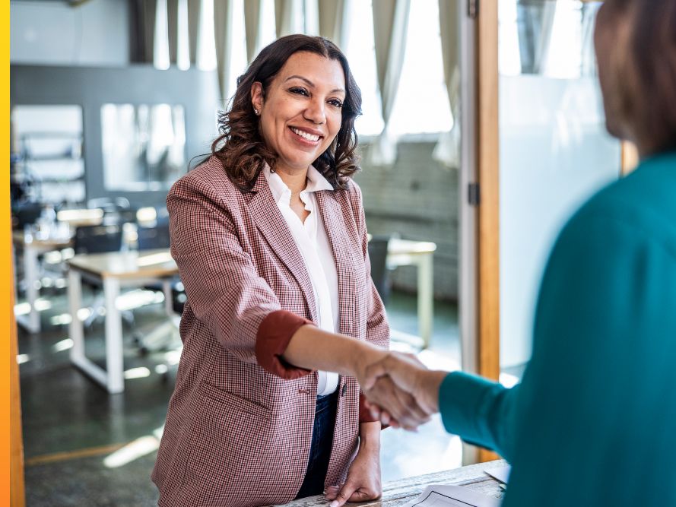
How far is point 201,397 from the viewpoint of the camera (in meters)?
1.58

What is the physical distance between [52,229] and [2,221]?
5.75m

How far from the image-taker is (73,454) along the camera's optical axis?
4.27 metres

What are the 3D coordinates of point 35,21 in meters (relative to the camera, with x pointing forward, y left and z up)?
(12.91, 4.83, 3.70)

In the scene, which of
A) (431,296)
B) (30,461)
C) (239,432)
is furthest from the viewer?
(431,296)

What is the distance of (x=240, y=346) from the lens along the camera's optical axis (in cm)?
136

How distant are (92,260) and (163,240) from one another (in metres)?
0.66

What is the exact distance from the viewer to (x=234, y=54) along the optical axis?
11.2 meters

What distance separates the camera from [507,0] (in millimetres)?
3546

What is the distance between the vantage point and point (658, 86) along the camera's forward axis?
0.65 metres

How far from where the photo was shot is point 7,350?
206 centimetres

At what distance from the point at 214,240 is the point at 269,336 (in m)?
0.26

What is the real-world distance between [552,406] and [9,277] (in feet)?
5.77

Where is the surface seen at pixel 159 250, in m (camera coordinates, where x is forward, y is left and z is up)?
(6.44, 1.42, 0.02)

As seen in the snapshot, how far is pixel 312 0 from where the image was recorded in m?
9.00

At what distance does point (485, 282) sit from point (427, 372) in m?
2.44

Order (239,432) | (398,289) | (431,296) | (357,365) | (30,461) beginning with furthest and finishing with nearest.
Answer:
(398,289) → (431,296) → (30,461) → (239,432) → (357,365)

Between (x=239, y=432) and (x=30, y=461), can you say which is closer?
(x=239, y=432)

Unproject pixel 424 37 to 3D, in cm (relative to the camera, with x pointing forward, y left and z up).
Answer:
(755, -82, 203)

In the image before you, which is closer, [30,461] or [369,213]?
[30,461]

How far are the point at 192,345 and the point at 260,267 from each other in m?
0.22

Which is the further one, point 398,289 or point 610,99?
point 398,289

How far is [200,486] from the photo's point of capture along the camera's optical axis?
158cm
